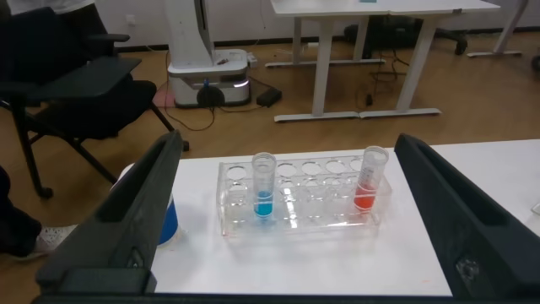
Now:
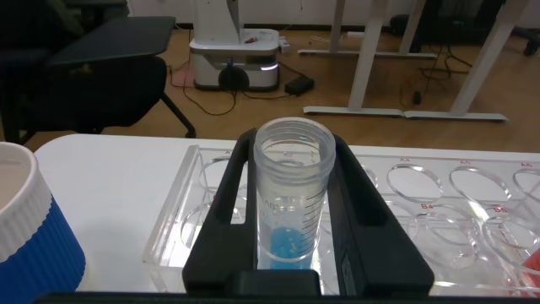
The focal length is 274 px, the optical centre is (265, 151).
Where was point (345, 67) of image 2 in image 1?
[307, 76]
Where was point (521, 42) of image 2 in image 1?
[452, 44]
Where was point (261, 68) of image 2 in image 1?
[234, 86]
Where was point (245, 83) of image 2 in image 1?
[221, 99]
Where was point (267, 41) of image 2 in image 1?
[237, 61]
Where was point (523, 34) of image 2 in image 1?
[452, 37]
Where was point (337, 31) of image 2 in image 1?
[298, 44]
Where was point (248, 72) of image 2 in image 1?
[223, 89]
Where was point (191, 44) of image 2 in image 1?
[169, 69]
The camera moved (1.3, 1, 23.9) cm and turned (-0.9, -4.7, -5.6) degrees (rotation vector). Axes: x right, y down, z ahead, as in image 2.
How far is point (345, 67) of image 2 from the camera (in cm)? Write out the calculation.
Match in image 1: (307, 76)
Lens distortion: small
With the camera's turn undone = (307, 76) rotated by (0.9, 4.7, 5.6) degrees = (338, 76)
Parallax in y = 76 - 67 = 9 px, too small to triangulate
Depth by eye ≈ 214.0 cm
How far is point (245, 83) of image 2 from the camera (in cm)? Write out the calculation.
Match in image 1: (221, 99)
Lens distortion: small
With the camera's turn undone = (221, 99) rotated by (0.9, 4.7, 5.6) degrees = (249, 92)
Parallax in y = 92 - 83 = 9 px, too small to triangulate
Depth by eye ≈ 177.2 cm
